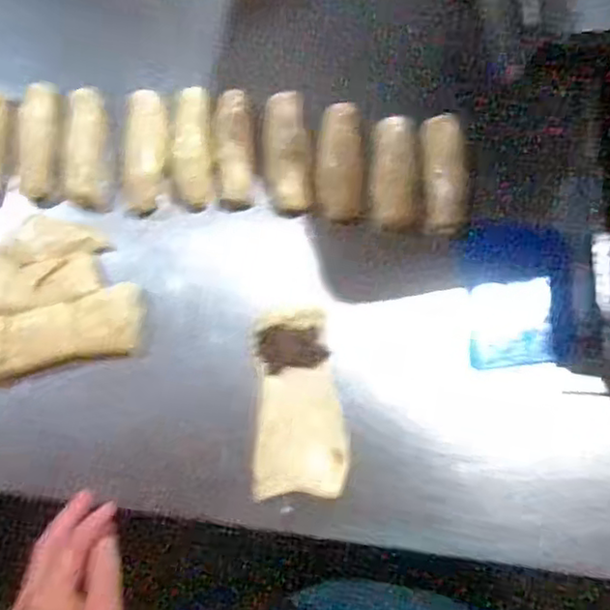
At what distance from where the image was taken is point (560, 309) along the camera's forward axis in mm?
536

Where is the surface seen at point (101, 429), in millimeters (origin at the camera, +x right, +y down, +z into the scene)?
(-169, 104, 528)

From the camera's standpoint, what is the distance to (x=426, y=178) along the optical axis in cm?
55.8

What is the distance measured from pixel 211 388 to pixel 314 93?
27.1 cm

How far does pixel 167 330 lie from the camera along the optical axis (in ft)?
1.748

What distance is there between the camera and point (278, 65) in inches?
22.89

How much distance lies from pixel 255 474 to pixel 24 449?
0.196 meters

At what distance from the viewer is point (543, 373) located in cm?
54.4

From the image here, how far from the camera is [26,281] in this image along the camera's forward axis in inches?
21.06

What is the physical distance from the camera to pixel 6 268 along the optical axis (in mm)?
537

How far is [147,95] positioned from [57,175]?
10.5 centimetres

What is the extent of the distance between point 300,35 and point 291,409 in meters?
0.333

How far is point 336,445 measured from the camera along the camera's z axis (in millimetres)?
516

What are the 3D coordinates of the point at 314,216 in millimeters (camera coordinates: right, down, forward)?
(7, -74, 554)

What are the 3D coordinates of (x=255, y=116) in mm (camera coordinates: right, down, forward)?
(-44, -162, 563)

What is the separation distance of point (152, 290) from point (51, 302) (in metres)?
0.085

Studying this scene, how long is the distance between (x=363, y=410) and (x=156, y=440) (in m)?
0.172

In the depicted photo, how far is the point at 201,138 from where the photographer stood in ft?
1.821
